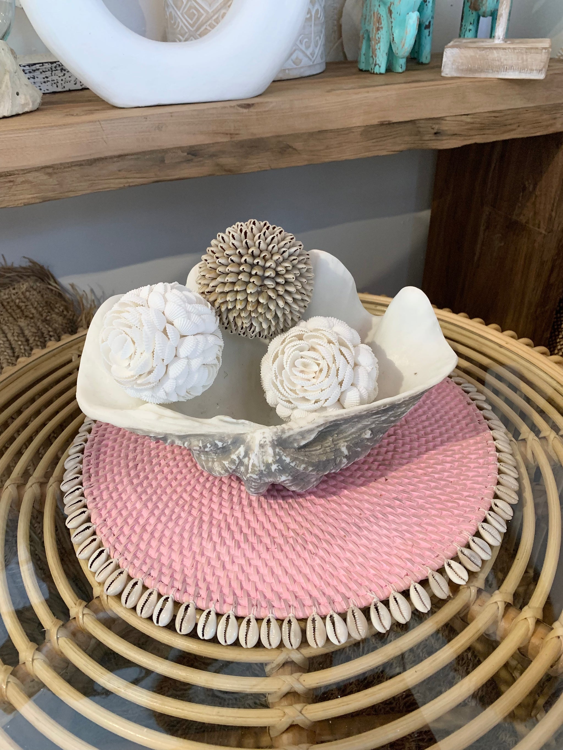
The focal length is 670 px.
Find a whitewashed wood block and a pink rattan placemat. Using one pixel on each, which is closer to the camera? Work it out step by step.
Whitewashed wood block: at (496, 58), depth ≈ 72.8 cm
Pink rattan placemat: at (296, 527), depth ≈ 49.7 cm
Compare the depths: 49.7 < 72.8
Closer: pink rattan placemat
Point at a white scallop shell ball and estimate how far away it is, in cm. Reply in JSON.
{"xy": [161, 343], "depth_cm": 46.1}
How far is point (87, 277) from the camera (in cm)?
95.9
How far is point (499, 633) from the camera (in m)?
0.455
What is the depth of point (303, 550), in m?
0.480
